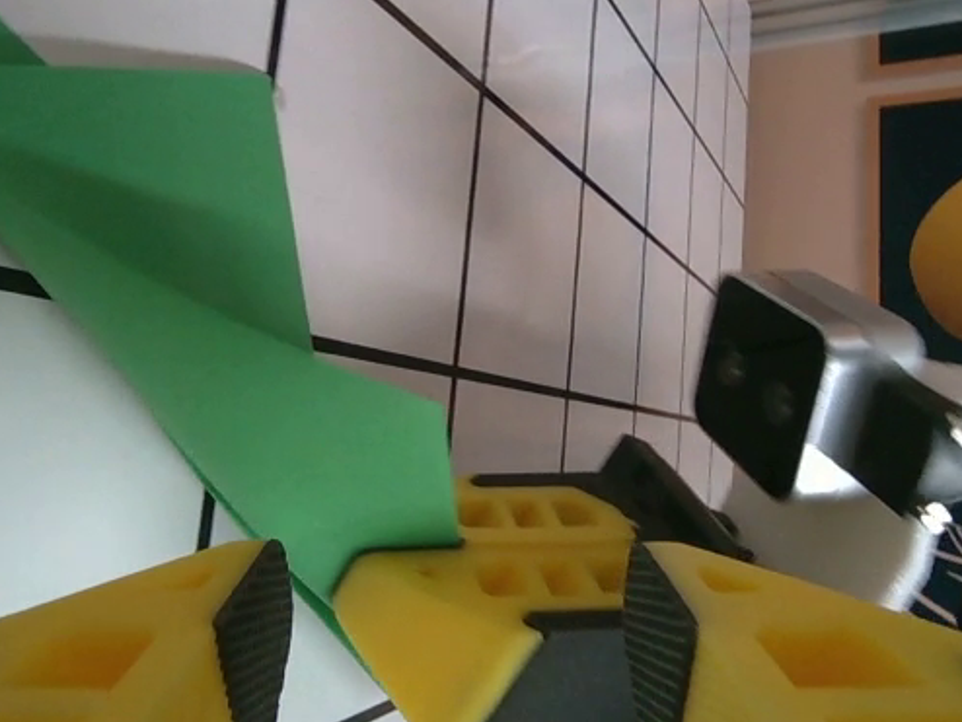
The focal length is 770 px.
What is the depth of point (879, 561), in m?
0.161
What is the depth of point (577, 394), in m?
0.350
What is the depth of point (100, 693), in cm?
6.0
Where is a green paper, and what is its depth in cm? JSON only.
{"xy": [131, 185], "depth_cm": 14.6}
